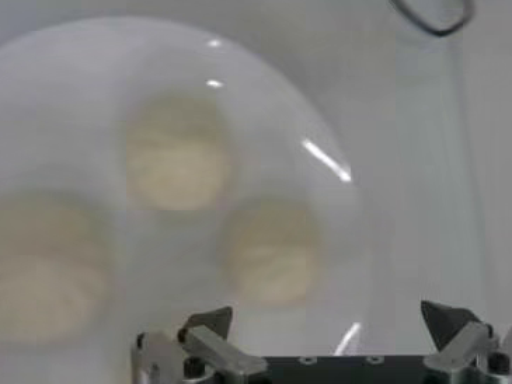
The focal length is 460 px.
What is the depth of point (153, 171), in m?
0.315
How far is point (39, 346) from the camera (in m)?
0.262
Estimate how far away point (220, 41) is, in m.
0.336
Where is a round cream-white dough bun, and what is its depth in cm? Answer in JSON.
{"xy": [30, 257], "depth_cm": 26.5}
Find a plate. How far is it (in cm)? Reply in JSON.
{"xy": [17, 129], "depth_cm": 26.5}
